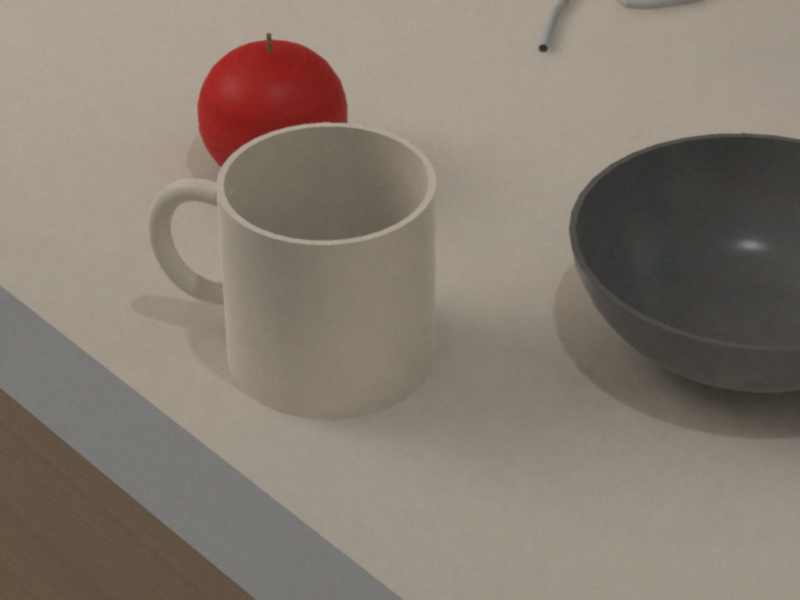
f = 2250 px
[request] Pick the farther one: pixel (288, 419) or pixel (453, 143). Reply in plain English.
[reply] Of pixel (288, 419) and pixel (453, 143), the one sitting further away is pixel (453, 143).
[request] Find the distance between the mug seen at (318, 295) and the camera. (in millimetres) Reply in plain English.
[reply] From the lens, the mug seen at (318, 295) is about 912 mm away.
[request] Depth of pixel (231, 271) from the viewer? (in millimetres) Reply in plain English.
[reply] From the lens, pixel (231, 271) is about 933 mm away.
